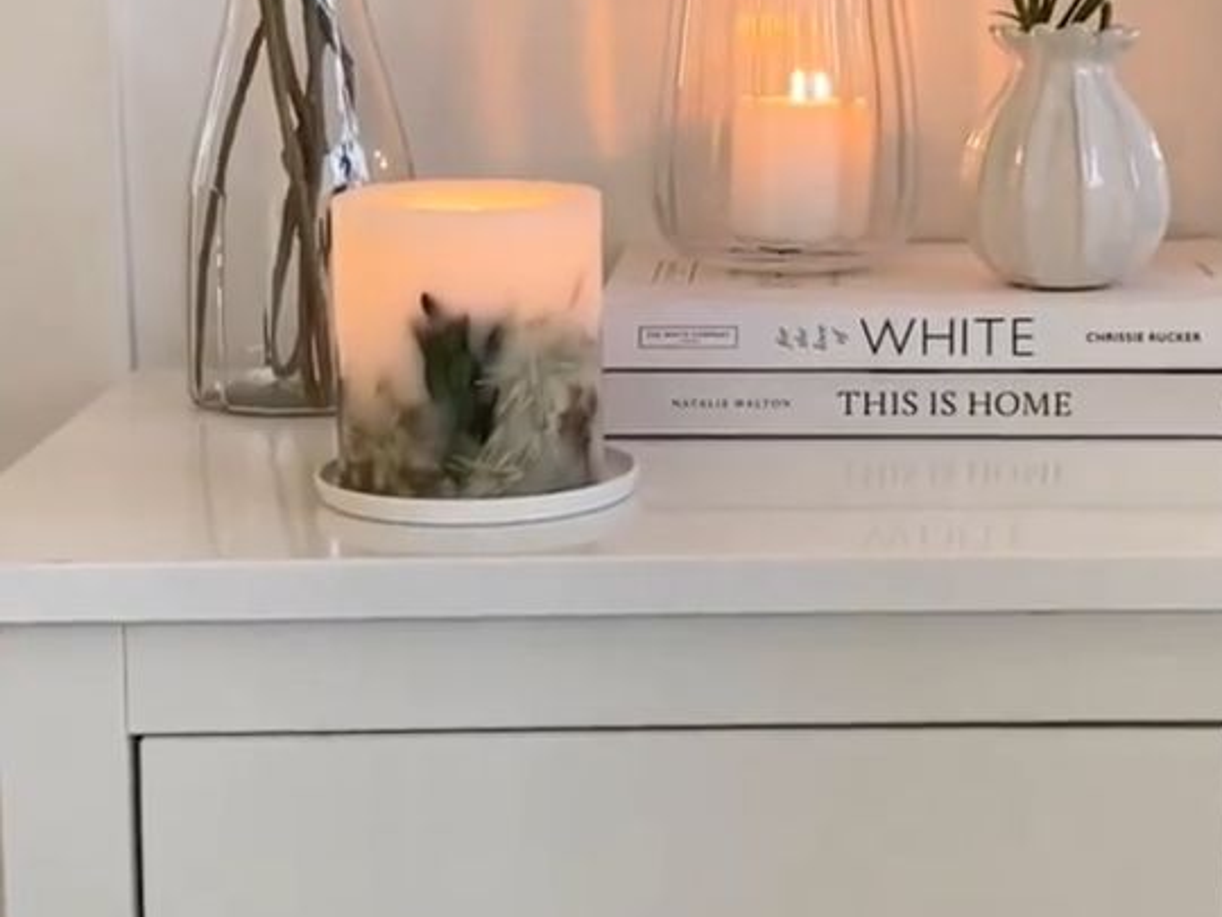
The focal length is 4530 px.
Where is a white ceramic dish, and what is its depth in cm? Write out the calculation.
Pixel: (485, 510)
Opposite edges: (329, 510), (632, 487)
Apparent size = √((632 − 329)² + (510 − 487)²) = 304 px
Physical size ≈ 9.8 cm
Distance from the camera = focal length × physical size / apparent size = 4530 × 9.8 / 304 = 146.0 cm
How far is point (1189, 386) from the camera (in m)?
1.576
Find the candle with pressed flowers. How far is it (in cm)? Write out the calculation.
Pixel: (467, 340)
Opposite edges: (467, 503), (469, 177)
Apparent size = √((469 − 467)² + (503 − 177)²) = 326 px
Physical size ≈ 10.4 cm
Distance from the camera = focal length × physical size / apparent size = 4530 × 10.4 / 326 = 144.5 cm
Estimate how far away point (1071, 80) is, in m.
1.608
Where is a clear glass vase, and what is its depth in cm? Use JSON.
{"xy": [284, 109], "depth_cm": 163.2}
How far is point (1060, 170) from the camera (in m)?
1.601
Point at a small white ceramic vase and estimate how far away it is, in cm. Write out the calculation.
Pixel: (1064, 164)
Opposite edges: (1062, 28), (1071, 286)
Apparent size = √((1071 − 1062)² + (286 − 28)²) = 258 px
Physical size ≈ 9.2 cm
Distance from the camera = focal length × physical size / apparent size = 4530 × 9.2 / 258 = 161.5 cm
